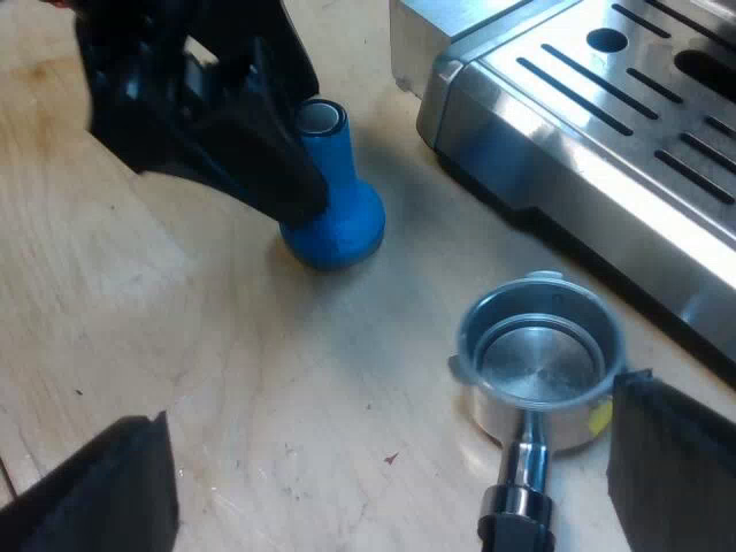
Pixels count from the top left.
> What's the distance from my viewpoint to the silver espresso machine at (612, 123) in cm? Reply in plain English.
Its depth is about 29.4cm.
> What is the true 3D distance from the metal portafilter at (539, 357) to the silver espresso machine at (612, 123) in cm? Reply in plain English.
approx 10.3cm
